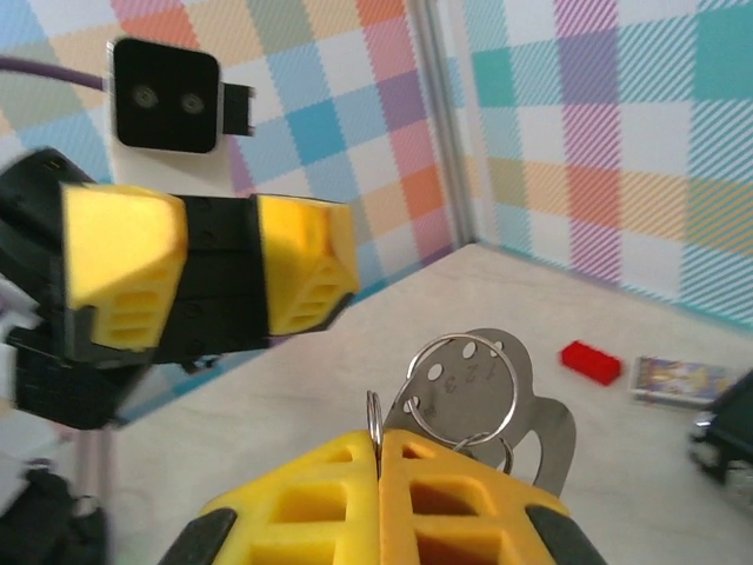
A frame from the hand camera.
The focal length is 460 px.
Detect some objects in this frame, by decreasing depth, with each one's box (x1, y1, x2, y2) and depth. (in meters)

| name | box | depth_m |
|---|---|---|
| red toy brick | [560, 340, 622, 386] | 0.521 |
| small colorful box | [631, 357, 738, 408] | 0.483 |

